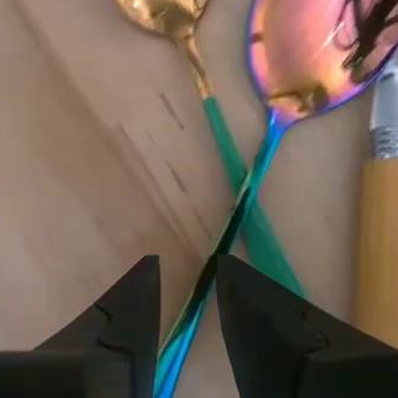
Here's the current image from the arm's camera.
fingertip-to-iridescent spoon located at 318,45 distance: 74 millimeters
fingertip-to-green handle located at 227,143 distance: 41 millimeters
